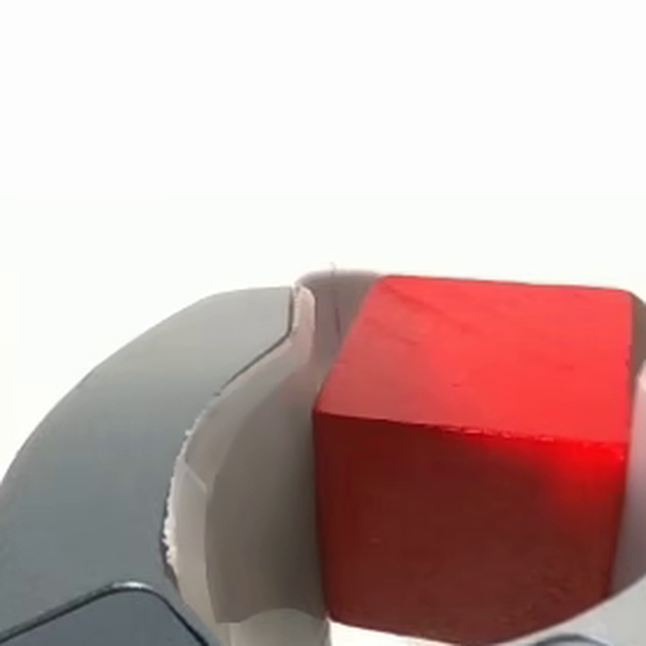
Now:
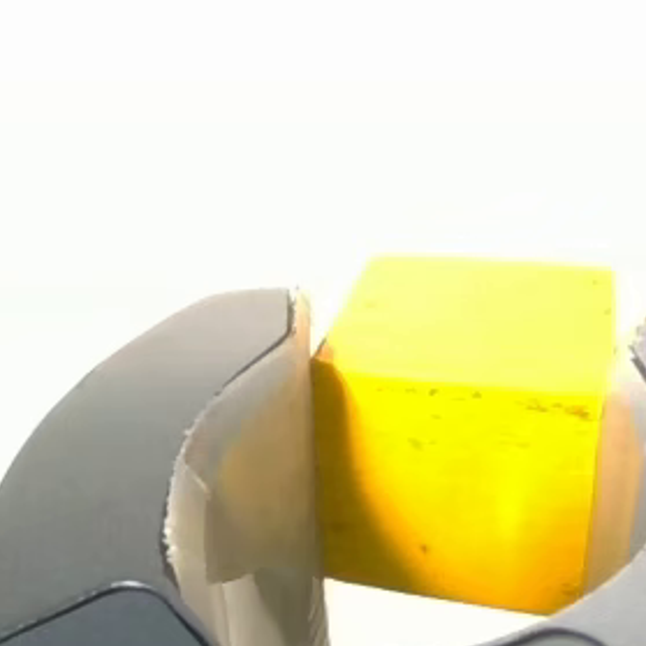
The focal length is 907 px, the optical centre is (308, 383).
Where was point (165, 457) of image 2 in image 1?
moved
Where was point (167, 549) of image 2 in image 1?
on the gripper
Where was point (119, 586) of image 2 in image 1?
on the gripper
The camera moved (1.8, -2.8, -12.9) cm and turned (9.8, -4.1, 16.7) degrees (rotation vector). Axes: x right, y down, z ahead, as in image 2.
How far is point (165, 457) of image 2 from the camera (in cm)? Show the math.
Same point in image 1: it moved, so can't triangulate
Depth by eye ~ 8.6 cm
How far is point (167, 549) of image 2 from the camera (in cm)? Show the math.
Same point in image 1: it moves with the camera, so can't triangulate
Depth by eye ~ 7.7 cm
